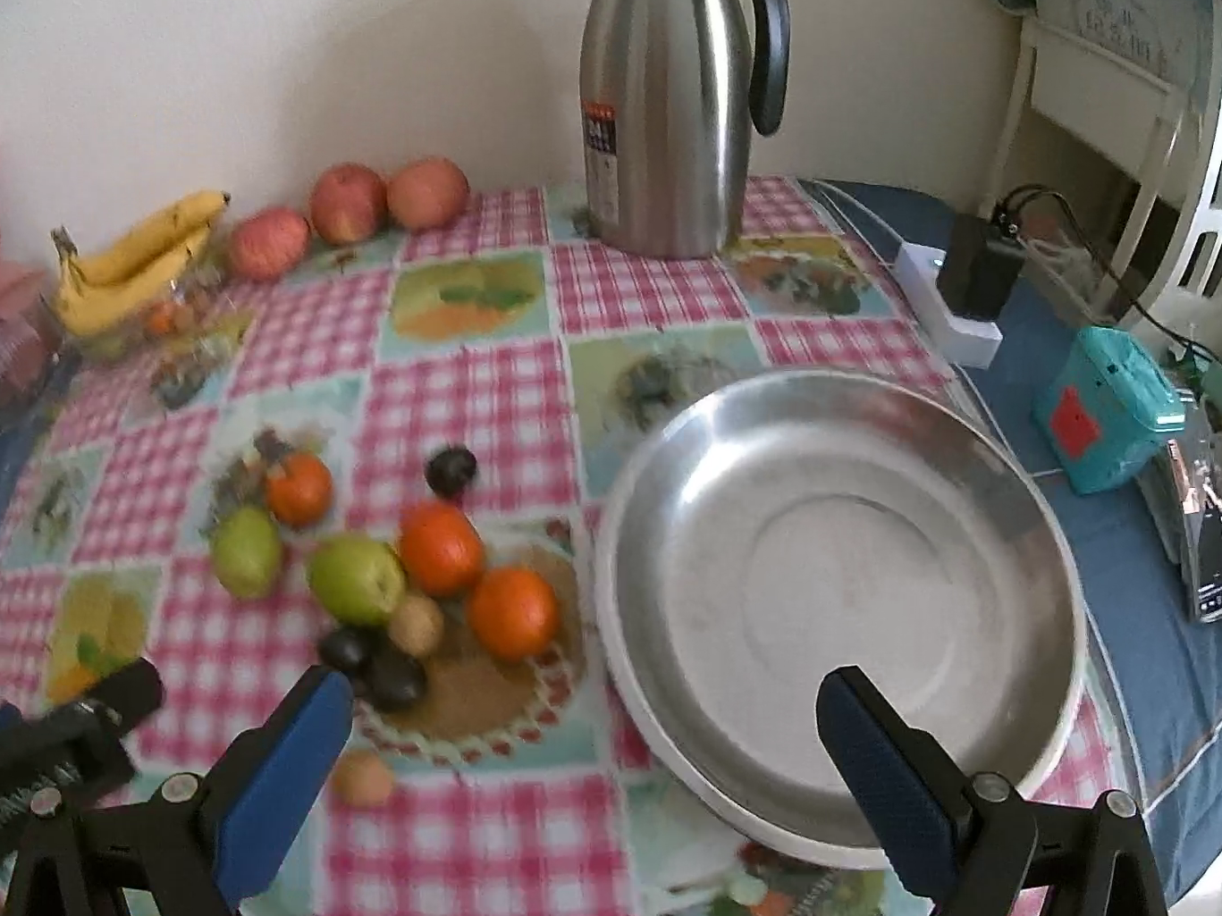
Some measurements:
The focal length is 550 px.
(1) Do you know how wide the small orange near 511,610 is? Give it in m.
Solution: That'd be about 0.036 m.
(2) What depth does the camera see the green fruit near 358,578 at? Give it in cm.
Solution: The camera is 21.0 cm from the green fruit near 358,578.
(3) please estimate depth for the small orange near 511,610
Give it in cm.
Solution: Maybe 20.5 cm.
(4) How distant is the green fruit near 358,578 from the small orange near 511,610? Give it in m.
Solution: Roughly 0.066 m.
